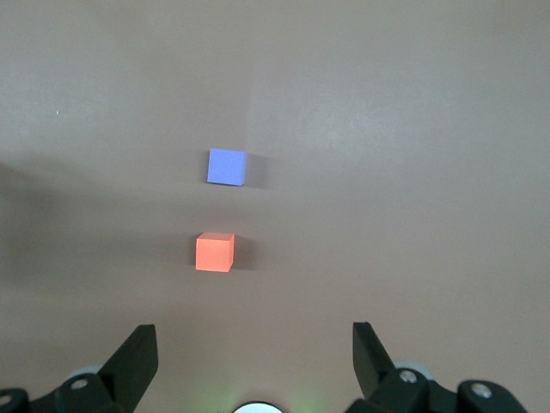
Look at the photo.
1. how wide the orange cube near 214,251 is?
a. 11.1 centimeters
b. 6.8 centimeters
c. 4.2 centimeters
b.
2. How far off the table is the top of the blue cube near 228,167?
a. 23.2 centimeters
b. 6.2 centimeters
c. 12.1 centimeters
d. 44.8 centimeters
b.
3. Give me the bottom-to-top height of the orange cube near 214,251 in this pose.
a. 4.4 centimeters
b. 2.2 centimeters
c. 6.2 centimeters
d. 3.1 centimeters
c.
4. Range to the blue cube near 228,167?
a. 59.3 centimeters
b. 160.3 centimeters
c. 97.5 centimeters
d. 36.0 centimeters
a.
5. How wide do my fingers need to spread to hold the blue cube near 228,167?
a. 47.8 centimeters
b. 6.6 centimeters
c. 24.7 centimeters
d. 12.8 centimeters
b.
